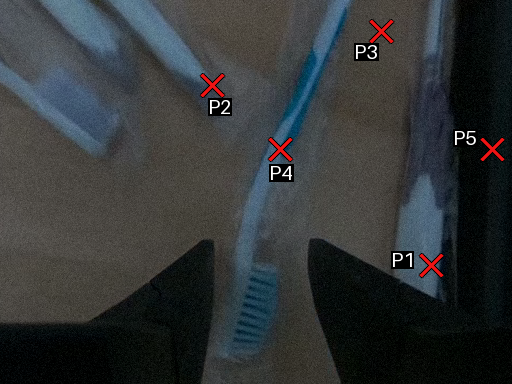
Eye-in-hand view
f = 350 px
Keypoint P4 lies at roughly 121 millimeters from the camera.
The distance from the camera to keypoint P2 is 122 millimeters.
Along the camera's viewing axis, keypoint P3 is 144 millimeters out.
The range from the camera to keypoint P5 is 129 millimeters.
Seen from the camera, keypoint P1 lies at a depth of 125 millimeters.
